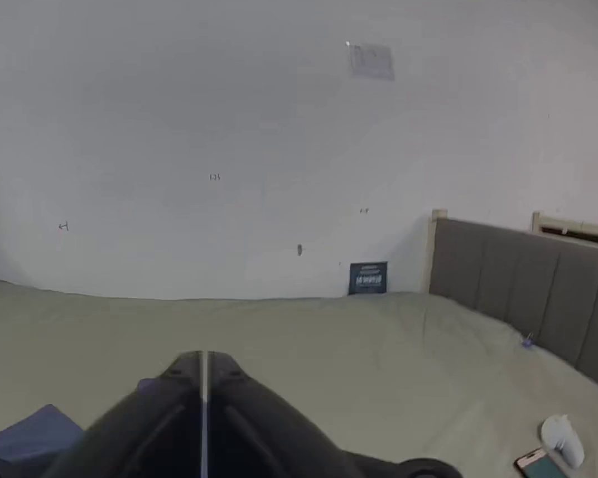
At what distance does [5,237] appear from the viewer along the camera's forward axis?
95.4 centimetres

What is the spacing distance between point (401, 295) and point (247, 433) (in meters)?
1.314

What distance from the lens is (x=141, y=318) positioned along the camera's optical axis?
887mm

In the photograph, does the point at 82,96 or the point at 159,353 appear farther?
the point at 82,96

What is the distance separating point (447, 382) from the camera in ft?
2.128

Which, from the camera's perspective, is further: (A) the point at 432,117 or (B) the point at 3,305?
(A) the point at 432,117

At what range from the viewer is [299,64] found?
116.7 centimetres

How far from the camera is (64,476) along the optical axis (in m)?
0.037

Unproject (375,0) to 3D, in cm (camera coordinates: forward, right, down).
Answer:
(121.1, 44.1, -108.3)

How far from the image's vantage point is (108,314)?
0.871 meters

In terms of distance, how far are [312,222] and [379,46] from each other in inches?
33.31

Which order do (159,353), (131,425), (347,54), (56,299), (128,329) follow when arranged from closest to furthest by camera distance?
(131,425)
(159,353)
(128,329)
(56,299)
(347,54)

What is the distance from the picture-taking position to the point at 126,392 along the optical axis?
522mm

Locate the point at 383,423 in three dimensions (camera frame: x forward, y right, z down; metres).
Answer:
(0.533, 0.178, 0.339)

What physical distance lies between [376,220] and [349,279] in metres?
0.271

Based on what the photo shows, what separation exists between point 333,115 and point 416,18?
0.734 m

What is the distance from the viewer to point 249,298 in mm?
1242

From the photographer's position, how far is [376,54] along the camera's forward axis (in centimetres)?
124.1

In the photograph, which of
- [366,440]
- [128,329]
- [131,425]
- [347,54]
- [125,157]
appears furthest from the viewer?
[347,54]

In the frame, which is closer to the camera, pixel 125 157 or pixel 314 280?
pixel 125 157

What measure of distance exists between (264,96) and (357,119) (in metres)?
0.395

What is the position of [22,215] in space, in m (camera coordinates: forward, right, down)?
(0.965, -1.139, -0.086)

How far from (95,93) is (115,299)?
0.830m
